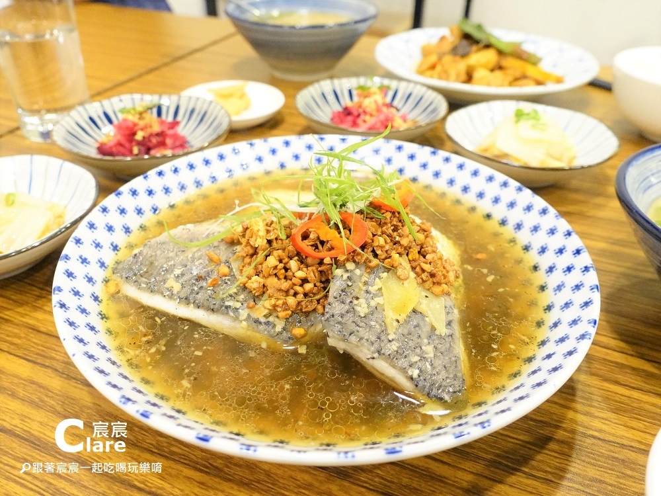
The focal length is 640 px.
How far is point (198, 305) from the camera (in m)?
0.285
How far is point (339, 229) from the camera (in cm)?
27.7
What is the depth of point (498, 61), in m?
0.510
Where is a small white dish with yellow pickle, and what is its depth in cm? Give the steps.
Pixel: (530, 139)
Edges: (445, 129), (616, 150)
Apparent size = sqrt((616 - 445)^2 + (150 - 129)^2) = 172 px
Physical size: about 10.7 cm
Depth = focal length * physical size / apparent size = 640 * 10.7 / 172 = 39.8 cm
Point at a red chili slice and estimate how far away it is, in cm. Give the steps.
Pixel: (331, 236)
Edges: (291, 241), (368, 230)
Apparent size = sqrt((368 - 291)^2 + (241 - 230)^2) = 78 px
Physical size: about 3.3 cm
Depth = focal length * physical size / apparent size = 640 * 3.3 / 78 = 27.1 cm
